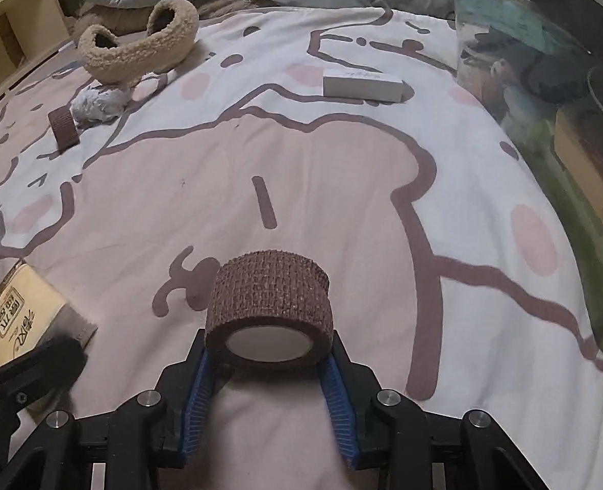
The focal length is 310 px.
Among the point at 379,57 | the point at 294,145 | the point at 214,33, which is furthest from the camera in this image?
the point at 214,33

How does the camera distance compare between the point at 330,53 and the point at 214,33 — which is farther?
the point at 214,33

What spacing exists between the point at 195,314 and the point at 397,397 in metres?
0.088

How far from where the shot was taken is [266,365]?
103 mm

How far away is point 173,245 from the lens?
15.0 centimetres

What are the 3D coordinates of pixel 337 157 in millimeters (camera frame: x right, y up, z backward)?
(23, 54, -189)

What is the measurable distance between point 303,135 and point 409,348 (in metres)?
0.151

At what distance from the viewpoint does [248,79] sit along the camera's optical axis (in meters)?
0.262

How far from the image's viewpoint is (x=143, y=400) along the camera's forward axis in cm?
6.8

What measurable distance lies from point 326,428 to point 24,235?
0.240m

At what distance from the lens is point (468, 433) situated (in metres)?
0.064

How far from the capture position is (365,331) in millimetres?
121

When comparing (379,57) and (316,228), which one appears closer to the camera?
(316,228)

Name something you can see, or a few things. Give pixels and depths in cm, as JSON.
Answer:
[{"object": "tissue pack", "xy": [21, 311], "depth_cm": 9.9}, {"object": "brown bandage roll", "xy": [271, 306], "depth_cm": 8.8}]

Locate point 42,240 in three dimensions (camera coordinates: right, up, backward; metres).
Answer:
(-0.177, 0.005, -0.163)

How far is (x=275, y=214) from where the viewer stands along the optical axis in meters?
0.161

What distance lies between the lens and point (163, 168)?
193 millimetres

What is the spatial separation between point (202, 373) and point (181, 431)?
0.025 meters
